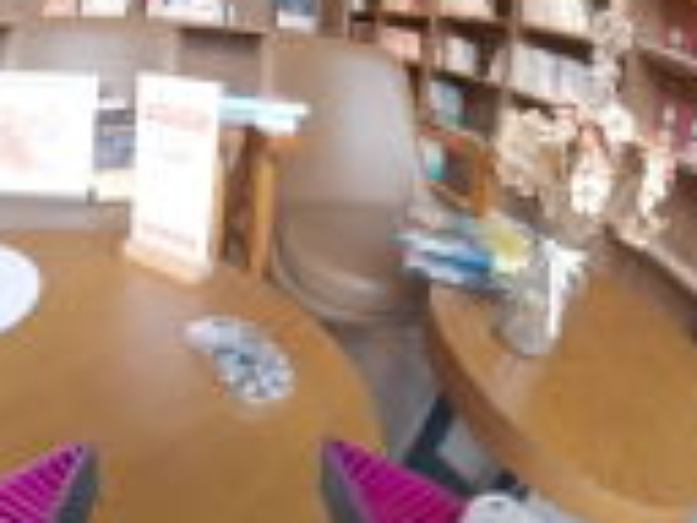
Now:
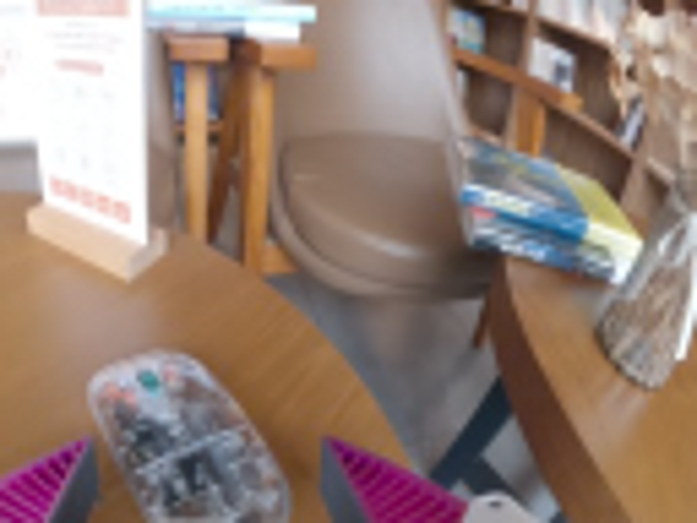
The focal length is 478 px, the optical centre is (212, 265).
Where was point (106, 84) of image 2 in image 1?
[190, 169]
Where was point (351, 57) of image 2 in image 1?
[334, 138]
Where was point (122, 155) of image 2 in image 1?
[195, 210]
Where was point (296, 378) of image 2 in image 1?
[293, 334]
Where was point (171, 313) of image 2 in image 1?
[220, 301]
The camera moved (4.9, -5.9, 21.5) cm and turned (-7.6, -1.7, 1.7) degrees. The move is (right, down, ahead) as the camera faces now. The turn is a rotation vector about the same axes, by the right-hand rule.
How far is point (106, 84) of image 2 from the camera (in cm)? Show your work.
Same point in image 1: (190, 169)
Lens distortion: too large to triangulate
Depth ≈ 26.5 cm
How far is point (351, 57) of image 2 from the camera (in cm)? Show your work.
Same point in image 1: (334, 138)
Lens distortion: too large to triangulate
Depth ≈ 86.9 cm
